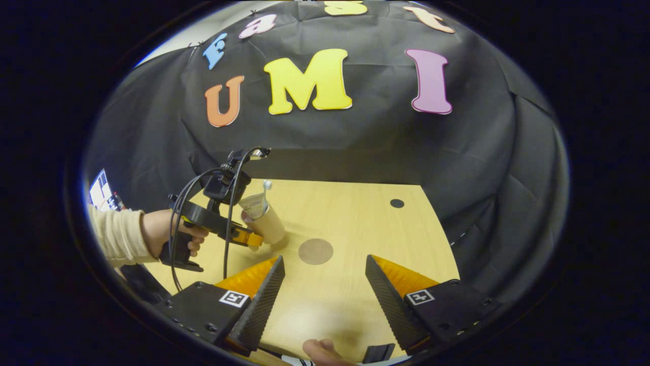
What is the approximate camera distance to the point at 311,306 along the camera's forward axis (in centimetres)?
24.3

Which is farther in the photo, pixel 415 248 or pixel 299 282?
pixel 415 248

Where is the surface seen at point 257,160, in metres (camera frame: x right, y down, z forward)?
(-0.337, -0.150, 0.742)

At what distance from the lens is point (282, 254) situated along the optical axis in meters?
0.373

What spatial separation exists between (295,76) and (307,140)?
0.318 m

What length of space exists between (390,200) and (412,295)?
1.677 ft

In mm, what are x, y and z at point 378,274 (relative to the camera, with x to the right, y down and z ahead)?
(43, 80, 110)

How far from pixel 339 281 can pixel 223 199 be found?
0.984 feet

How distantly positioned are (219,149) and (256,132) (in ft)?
1.013

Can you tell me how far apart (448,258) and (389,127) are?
504 mm

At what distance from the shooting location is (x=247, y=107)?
62.3 centimetres

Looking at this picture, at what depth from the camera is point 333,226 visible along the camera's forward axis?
45.6 centimetres

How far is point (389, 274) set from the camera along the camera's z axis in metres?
0.104

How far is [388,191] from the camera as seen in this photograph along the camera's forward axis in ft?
1.948

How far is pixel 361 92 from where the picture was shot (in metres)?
0.466

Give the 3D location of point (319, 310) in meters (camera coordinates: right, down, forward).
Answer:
(-0.014, 0.277, 0.234)

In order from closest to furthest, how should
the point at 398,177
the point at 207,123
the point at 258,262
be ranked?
1. the point at 258,262
2. the point at 398,177
3. the point at 207,123

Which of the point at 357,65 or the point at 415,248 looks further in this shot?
the point at 357,65

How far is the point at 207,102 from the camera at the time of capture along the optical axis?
0.644m

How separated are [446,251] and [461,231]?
1.689 feet

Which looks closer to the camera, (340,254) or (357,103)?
(340,254)

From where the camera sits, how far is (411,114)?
45.0cm

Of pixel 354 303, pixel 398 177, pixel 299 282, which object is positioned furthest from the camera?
pixel 398 177
